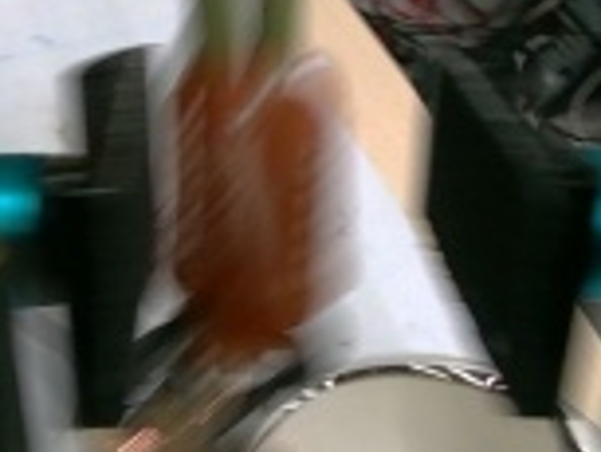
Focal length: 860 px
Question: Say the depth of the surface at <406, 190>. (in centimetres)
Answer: The surface at <406, 190> sits about 39.0 centimetres away.

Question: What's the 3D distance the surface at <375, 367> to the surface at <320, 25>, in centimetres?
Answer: Looks like 25.5 centimetres.

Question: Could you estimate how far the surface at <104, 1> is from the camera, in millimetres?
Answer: Depth: 370 millimetres.

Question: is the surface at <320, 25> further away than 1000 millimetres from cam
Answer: No

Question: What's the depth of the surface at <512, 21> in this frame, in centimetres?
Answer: Depth: 150.3 centimetres.

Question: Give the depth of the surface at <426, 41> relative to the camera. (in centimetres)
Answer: Somewhere near 151.4 centimetres.

